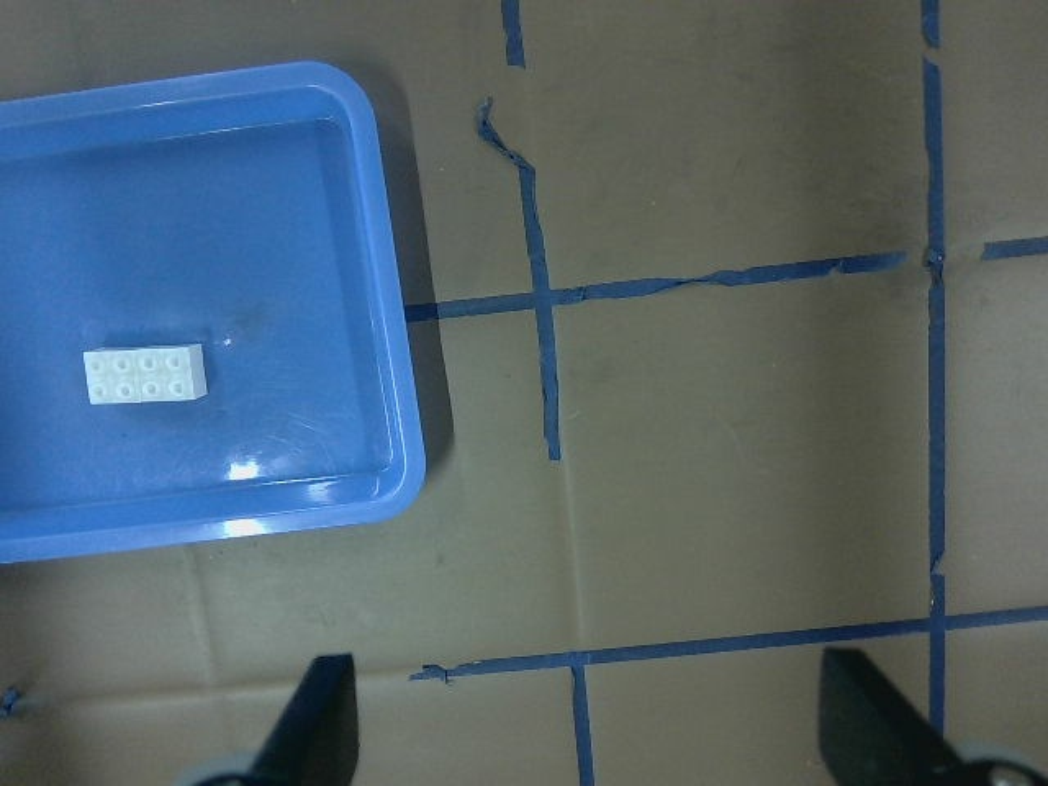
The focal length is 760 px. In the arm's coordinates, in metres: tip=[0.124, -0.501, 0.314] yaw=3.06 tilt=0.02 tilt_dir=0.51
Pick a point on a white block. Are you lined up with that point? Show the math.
White block: at (143, 375)
Going straight down, the gripper lands at: (554, 424)
Offset right in the picture ≈ -0.246 m
Offset up in the picture ≈ 0.039 m
Picture right, in the arm's axes = (cos(yaw), sin(yaw)) = (cos(3.06), sin(3.06)) = (-0.997, 0.082)
Picture up, in the arm's axes = (-sin(yaw), cos(yaw)) = (-0.082, -0.997)
Move = offset right * picture right + offset up * picture up = -0.246 * (-0.997, 0.082) + 0.039 * (-0.082, -0.997) = (0.242, -0.059) m
New position = tip + move = (0.124, -0.501) + (0.242, -0.059) = (0.366, -0.560) m
Distance to move = sqrt(0.242^2 + (-0.059)^2) = 0.249 m
Lined up (within 0.02 m)? 0.249 >= 0.02, so no
